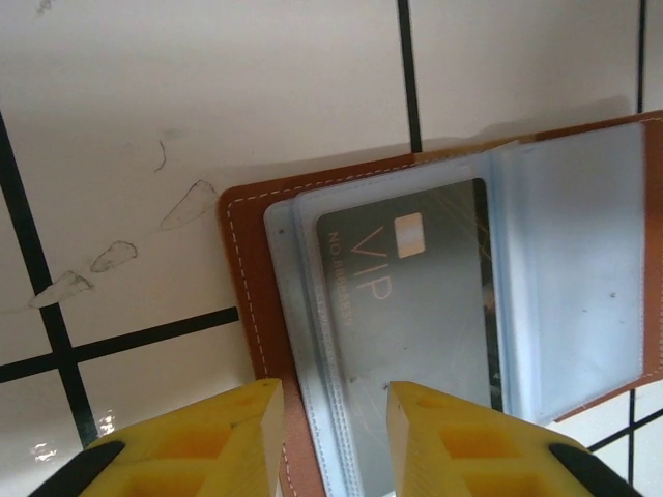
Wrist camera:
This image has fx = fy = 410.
the dark credit card seen at (414, 300) z distance from camera: 116 millimeters
depth at the spot at (577, 25): 135 millimeters
estimated 3D distance, the spot at (480, 135) to the dark credit card seen at (414, 300): 56 millimeters
the spot at (480, 135) depth value: 127 millimeters
dist the spot at (476, 127) to the spot at (564, 226): 44 millimeters
the spot at (428, 140) depth: 121 millimeters
direct distance the spot at (428, 140)–the spot at (298, 32): 47 millimeters
